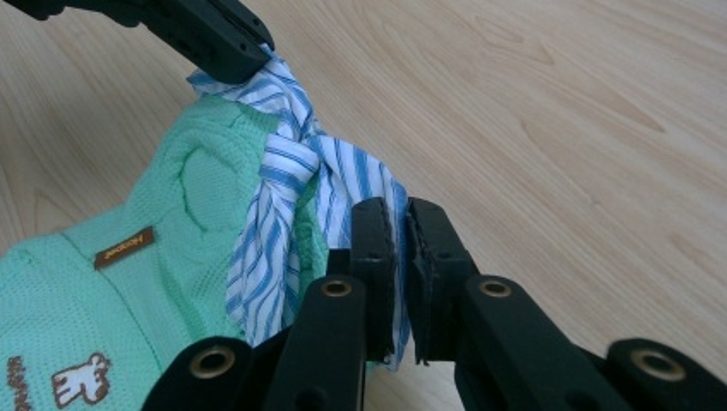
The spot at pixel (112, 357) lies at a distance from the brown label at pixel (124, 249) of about 2 inches.
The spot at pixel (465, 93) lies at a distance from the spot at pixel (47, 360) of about 10 inches.
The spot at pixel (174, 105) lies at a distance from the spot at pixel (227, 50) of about 5 inches.
